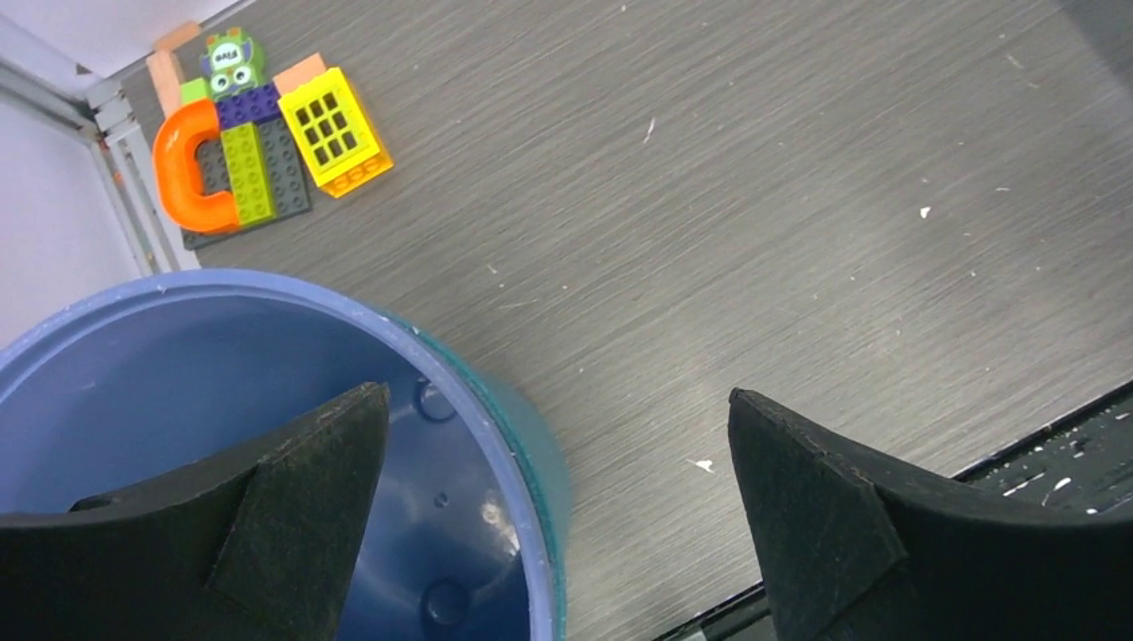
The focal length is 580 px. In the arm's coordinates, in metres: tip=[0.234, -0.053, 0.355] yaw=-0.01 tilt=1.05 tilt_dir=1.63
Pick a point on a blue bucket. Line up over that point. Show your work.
Blue bucket: pixel (178, 363)
Going straight down, the gripper lands at: (610, 413)
Offset right in the picture ≈ -0.187 m
Offset up in the picture ≈ 0.019 m
Picture right, in the arm's axes = (cos(yaw), sin(yaw)) = (cos(-0.01), sin(-0.01)) = (1.000, -0.010)
Picture up, in the arm's axes = (-sin(yaw), cos(yaw)) = (0.010, 1.000)
Move = offset right · picture right + offset up · picture up = -0.187 · (1.000, -0.010) + 0.019 · (0.010, 1.000) = (-0.187, 0.021) m
New position = tip + move = (0.234, -0.053) + (-0.187, 0.021) = (0.047, -0.032) m
Length of the move = √((-0.187)² + 0.021²) = 0.188 m
Lined up already (within 0.02 m)? 0.188 ≥ 0.02, so no
